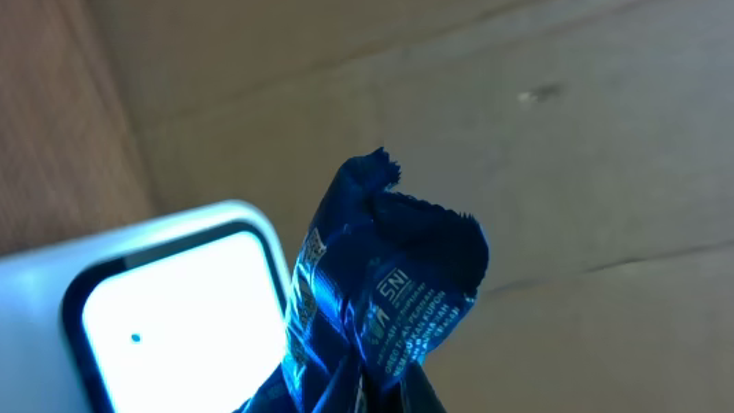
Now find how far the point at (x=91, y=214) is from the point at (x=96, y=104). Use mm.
They're about 64 millimeters apart.

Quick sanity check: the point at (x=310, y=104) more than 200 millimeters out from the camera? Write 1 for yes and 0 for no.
1

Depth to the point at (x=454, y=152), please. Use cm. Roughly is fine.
Roughly 24 centimeters from the viewpoint.

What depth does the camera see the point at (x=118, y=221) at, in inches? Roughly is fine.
9 inches, roughly.

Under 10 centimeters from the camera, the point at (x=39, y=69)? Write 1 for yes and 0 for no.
0

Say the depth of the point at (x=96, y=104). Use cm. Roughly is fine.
I'd estimate 24 centimeters.

